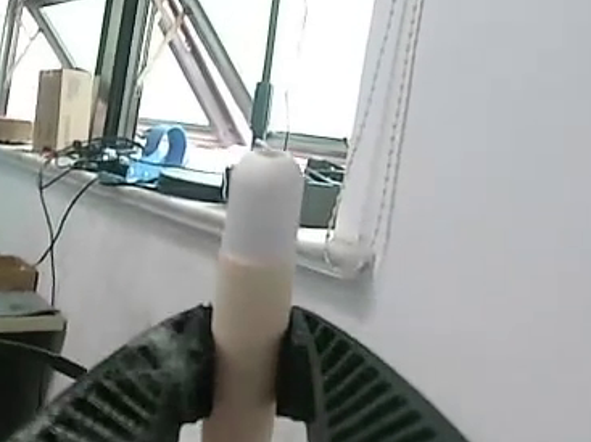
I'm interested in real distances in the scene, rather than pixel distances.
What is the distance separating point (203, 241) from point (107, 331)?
32.4 cm

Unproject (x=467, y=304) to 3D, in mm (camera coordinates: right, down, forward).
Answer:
(142, 69, 605)

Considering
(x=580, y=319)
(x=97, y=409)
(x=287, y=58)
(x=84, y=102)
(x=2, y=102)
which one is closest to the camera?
(x=97, y=409)

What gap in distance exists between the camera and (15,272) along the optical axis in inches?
56.92

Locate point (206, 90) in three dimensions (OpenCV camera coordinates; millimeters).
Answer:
(-154, -227, 1249)

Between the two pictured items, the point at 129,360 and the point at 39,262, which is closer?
the point at 129,360

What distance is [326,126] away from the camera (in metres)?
0.998

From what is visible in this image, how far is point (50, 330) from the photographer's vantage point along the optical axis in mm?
1336

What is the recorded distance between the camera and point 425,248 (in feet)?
2.103

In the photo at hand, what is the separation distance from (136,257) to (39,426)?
3.459 ft

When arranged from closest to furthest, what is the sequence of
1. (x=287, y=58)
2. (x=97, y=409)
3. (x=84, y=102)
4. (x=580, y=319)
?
1. (x=97, y=409)
2. (x=580, y=319)
3. (x=287, y=58)
4. (x=84, y=102)

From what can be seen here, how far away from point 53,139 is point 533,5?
108.9cm

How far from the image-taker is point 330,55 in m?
0.993

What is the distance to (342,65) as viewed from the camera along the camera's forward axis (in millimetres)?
975

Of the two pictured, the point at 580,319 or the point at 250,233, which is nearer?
the point at 250,233

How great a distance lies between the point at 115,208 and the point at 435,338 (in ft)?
2.310

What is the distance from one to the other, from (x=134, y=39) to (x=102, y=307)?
0.506 meters

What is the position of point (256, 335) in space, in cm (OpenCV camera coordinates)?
(-0.7, 1.9, 12.5)

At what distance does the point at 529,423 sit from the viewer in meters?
0.559

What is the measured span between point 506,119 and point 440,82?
78mm

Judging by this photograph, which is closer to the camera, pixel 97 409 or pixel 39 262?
pixel 97 409

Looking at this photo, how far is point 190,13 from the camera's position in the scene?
1.279 m

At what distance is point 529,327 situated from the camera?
1.836 ft
